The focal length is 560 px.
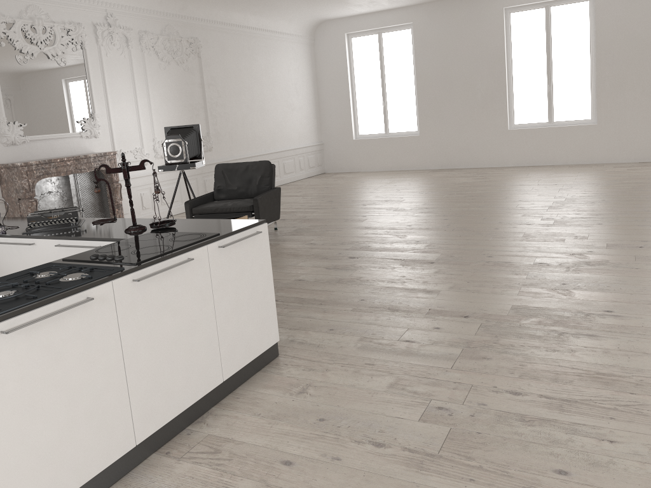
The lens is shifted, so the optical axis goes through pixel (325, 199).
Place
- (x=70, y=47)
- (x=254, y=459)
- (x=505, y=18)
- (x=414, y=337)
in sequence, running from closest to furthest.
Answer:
(x=254, y=459) → (x=414, y=337) → (x=70, y=47) → (x=505, y=18)

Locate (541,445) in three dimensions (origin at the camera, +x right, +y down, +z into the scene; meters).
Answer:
(0.93, 1.06, 2.42)

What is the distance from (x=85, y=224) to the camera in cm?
388

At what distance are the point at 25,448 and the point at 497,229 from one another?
18.0 feet

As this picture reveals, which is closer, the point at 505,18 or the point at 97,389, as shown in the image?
the point at 97,389

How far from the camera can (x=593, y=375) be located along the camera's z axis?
2.98 meters

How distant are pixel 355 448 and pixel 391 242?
3.96 metres

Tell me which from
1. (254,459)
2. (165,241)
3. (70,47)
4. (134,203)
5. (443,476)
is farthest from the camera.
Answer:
(134,203)

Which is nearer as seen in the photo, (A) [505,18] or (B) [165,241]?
(B) [165,241]

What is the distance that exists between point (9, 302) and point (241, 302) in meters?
1.32

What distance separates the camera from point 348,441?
258 centimetres

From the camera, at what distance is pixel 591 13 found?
11483 mm

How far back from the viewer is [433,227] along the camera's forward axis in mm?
6988

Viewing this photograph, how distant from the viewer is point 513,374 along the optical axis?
3.07 m

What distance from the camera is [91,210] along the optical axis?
8.22 meters

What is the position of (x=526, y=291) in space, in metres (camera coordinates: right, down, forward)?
(1.56, 0.72, 4.37)

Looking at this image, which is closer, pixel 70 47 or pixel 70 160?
pixel 70 160

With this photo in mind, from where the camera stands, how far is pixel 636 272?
4596 millimetres

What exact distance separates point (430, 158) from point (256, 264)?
10.6m

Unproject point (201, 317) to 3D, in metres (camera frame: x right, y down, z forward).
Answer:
(-0.64, 0.61, 2.91)

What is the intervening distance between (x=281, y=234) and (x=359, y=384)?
4.33 meters

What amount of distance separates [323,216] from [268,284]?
4965 millimetres

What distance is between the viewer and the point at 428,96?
13.2m
